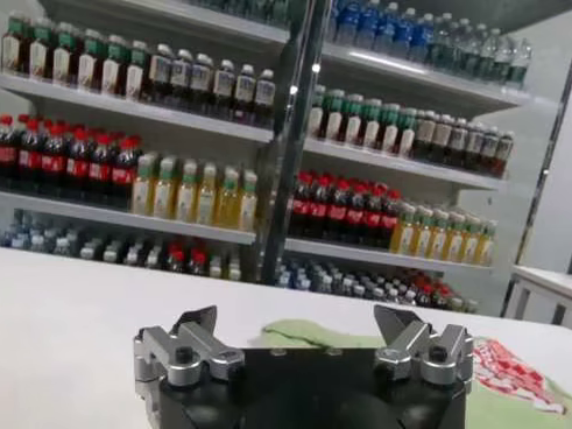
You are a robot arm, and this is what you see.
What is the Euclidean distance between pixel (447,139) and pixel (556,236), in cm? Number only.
136.9
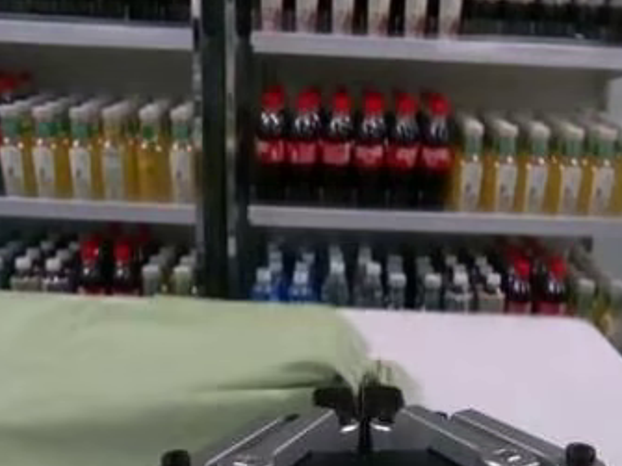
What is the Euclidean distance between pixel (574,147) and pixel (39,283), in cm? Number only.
120.4
